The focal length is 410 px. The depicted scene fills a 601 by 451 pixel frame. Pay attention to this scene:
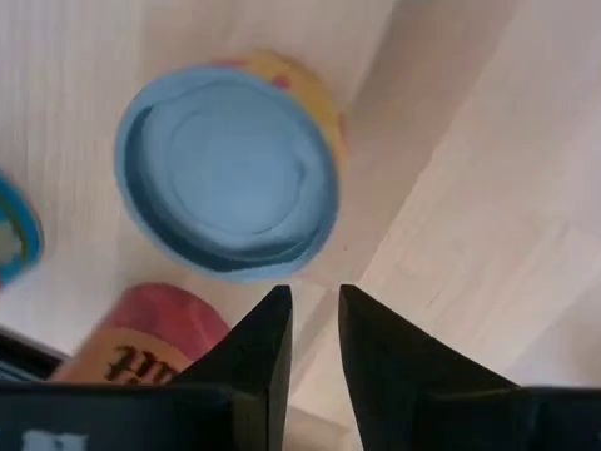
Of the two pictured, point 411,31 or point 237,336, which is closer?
point 237,336

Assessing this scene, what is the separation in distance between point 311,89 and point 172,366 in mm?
109

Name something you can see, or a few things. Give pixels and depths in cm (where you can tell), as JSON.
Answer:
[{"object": "blue-topped can", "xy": [228, 186]}, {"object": "red can", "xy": [142, 338], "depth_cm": 14.9}]

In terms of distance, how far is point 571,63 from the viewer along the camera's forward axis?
0.490ft

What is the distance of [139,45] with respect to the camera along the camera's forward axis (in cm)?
12.8

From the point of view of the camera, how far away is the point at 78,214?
0.168 meters

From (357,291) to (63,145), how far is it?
0.127 metres

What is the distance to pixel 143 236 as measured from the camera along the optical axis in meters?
0.167

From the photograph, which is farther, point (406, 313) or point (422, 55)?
point (406, 313)

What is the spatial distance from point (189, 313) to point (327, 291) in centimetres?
7.8

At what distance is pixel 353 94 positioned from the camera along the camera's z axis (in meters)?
0.125

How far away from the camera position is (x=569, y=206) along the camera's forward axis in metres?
0.174

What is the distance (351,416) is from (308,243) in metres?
0.188

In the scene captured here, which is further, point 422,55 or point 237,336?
point 422,55

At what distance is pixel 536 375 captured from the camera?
221mm

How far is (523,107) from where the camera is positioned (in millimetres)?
159

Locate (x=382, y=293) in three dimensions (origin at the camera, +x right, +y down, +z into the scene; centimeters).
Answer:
(4.2, 3.5, 21.2)

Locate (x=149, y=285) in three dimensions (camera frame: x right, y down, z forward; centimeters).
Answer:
(-6.8, 2.7, 17.8)
